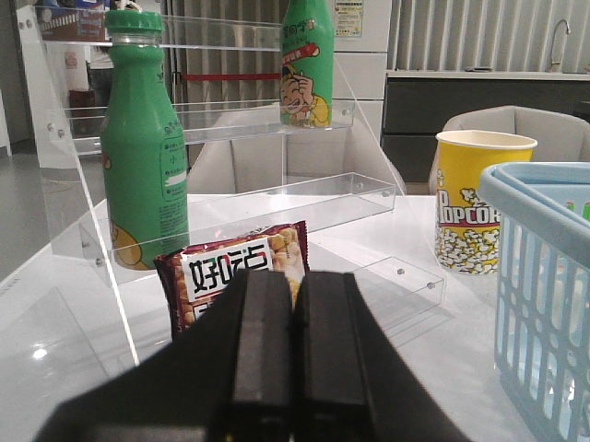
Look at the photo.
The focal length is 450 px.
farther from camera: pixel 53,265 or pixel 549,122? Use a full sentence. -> Ranking pixel 53,265 and pixel 549,122 by depth, the farther comes out as pixel 549,122.
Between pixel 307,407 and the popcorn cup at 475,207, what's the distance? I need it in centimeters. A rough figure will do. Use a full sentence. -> Going straight from pixel 307,407 to the popcorn cup at 475,207 covers 55 centimeters.
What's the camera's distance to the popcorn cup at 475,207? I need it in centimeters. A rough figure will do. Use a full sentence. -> The estimated depth of the popcorn cup at 475,207 from the camera is 57 centimeters.
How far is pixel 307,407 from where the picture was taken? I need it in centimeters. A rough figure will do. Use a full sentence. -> Measured from the camera, pixel 307,407 is 7 centimeters away.
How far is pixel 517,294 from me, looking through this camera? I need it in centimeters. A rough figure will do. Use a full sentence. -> The depth of pixel 517,294 is 35 centimeters.
